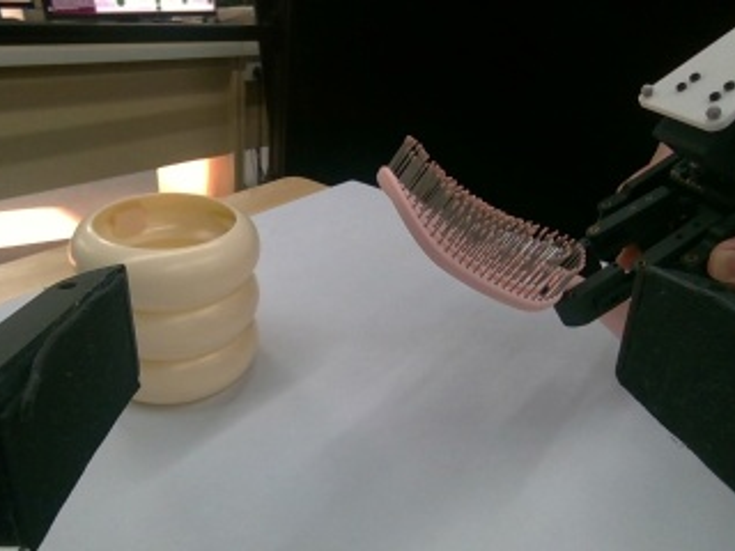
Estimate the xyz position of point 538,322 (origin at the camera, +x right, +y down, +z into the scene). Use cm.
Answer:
(13.3, 3.7, 40.4)

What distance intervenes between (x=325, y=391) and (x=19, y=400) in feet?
0.845

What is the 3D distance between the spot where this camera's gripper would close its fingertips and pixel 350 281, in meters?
0.312

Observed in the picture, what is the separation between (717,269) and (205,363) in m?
0.265

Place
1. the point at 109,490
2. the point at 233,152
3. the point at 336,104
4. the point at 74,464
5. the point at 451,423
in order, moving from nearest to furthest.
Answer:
the point at 74,464 < the point at 109,490 < the point at 451,423 < the point at 336,104 < the point at 233,152

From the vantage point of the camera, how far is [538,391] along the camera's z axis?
332 mm

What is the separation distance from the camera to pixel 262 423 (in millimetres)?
278

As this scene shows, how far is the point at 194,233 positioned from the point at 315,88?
48.21 inches

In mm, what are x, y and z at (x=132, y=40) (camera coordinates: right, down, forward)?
(-539, -540, 1085)

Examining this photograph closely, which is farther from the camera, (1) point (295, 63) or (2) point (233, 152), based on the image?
(2) point (233, 152)

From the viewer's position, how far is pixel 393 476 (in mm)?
260

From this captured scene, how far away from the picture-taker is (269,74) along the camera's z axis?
148.3 centimetres

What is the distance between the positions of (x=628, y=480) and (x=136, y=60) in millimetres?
1557

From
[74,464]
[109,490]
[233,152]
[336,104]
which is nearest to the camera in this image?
[74,464]

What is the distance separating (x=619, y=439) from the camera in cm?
30.4

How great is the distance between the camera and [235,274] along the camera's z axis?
10.31 inches

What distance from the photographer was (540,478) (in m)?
0.271

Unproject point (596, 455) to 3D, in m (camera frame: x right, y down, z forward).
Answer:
(0.127, 0.101, 0.291)

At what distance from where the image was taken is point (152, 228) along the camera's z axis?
307 mm

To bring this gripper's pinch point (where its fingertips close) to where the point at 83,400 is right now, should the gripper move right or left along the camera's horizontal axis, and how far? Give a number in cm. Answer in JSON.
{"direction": "left", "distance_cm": 4.2}

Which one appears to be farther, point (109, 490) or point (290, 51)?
point (290, 51)

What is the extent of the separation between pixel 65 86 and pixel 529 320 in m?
1.465

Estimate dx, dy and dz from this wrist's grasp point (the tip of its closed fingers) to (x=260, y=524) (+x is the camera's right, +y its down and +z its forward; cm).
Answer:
(-5.0, 10.9, 11.3)

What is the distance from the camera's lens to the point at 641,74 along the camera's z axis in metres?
0.933

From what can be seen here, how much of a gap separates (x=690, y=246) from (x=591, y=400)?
0.380 feet

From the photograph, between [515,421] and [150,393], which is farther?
[515,421]

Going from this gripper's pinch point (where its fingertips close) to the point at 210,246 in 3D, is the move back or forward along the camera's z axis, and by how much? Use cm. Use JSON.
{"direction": "forward", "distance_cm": 13.7}
